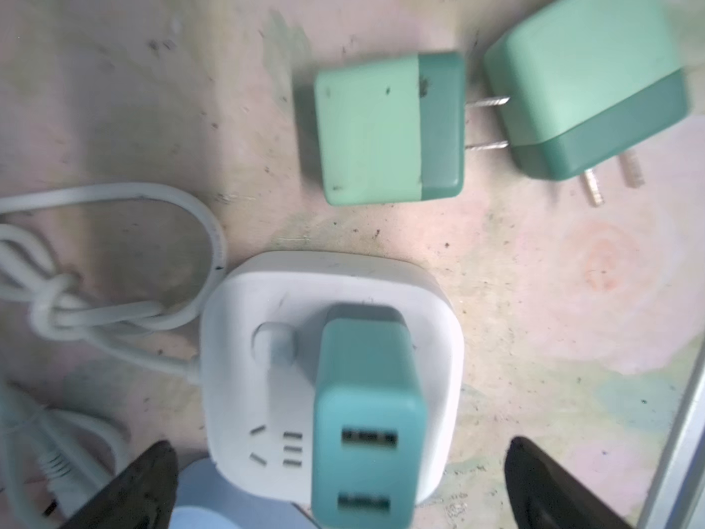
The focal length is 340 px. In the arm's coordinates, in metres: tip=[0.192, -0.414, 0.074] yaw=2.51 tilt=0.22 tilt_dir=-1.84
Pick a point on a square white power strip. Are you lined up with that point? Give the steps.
Square white power strip: at (246, 348)
Going straight down, the gripper lands at: (340, 443)
Offset right in the picture ≈ -0.036 m
Offset up in the picture ≈ 0.012 m
Picture right, in the arm's axes = (cos(yaw), sin(yaw)) = (cos(2.51), sin(2.51)) = (-0.807, 0.590)
Picture up, in the arm's axes = (-sin(yaw), cos(yaw)) = (-0.590, -0.807)
Move = offset right × picture right + offset up × picture up = -0.036 × (-0.807, 0.590) + 0.012 × (-0.590, -0.807) = (0.022, -0.031) m
Goal = tip + move = (0.192, -0.414) + (0.022, -0.031) = (0.214, -0.445) m
Length of the move = √(0.022² + (-0.031)²) = 0.038 m
Lined up (within 0.02 m)? 0.038 ≥ 0.02, so no
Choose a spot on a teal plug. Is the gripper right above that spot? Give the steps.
Teal plug: at (364, 398)
Going straight down, the gripper lands at: (340, 443)
Offset right in the picture ≈ 0.006 m
Offset up in the picture ≈ 0.026 m
Picture right, in the arm's axes = (cos(yaw), sin(yaw)) = (cos(2.51), sin(2.51)) = (-0.807, 0.590)
Picture up, in the arm's axes = (-sin(yaw), cos(yaw)) = (-0.590, -0.807)
Move = offset right × picture right + offset up × picture up = 0.006 × (-0.807, 0.590) + 0.026 × (-0.590, -0.807) = (-0.020, -0.017) m
Goal = tip + move = (0.192, -0.414) + (-0.020, -0.017) = (0.172, -0.431) m
Length of the move = √((-0.020)² + (-0.017)²) = 0.026 m
Lined up (within 0.02 m)? 0.026 ≥ 0.02, so no
